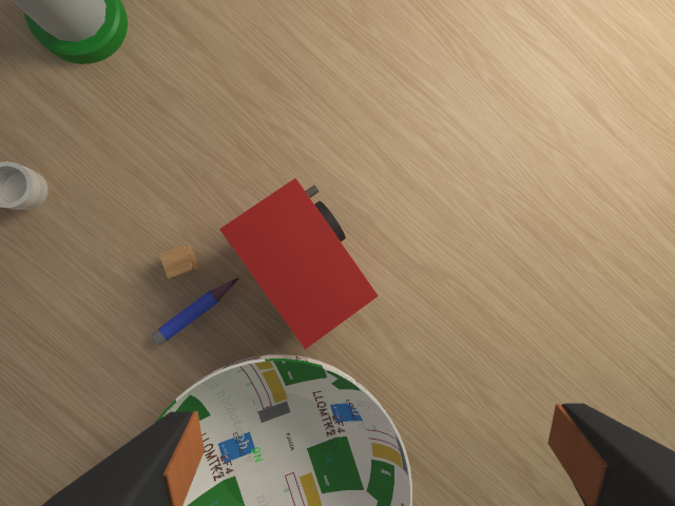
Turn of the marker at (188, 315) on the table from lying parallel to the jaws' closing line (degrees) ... 36
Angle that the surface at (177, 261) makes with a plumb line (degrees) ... 90
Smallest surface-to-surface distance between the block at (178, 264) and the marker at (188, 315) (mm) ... 25
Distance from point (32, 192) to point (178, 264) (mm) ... 152
